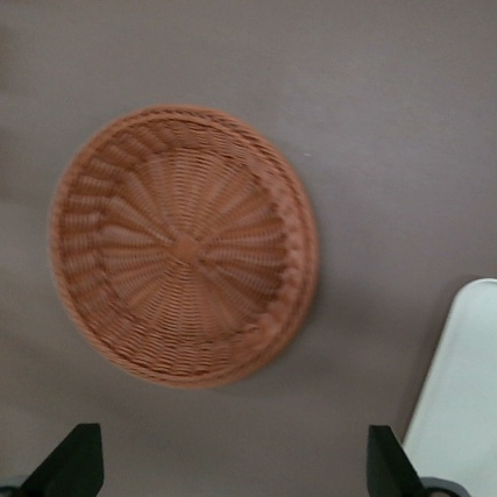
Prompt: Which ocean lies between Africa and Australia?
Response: The Indian Ocean lies between Africa and Australia.

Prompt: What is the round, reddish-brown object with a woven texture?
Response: It is a wicker basket.

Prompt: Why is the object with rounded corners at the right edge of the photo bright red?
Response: It is not red; it is whitish.

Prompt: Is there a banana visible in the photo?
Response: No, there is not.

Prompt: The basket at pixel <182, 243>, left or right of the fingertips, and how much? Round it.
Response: 0.09 m left.

